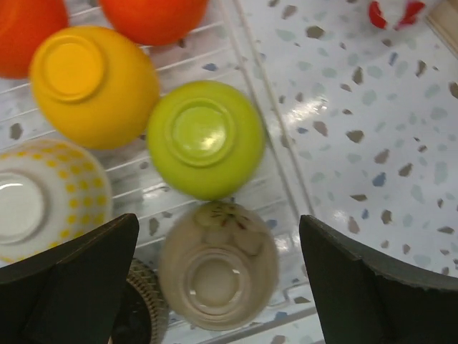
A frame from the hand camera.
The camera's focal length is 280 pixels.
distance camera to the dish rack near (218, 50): 31.6 cm
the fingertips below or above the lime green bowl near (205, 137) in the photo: below
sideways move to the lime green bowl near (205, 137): 1.2 cm to the left
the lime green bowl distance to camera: 21.0 cm
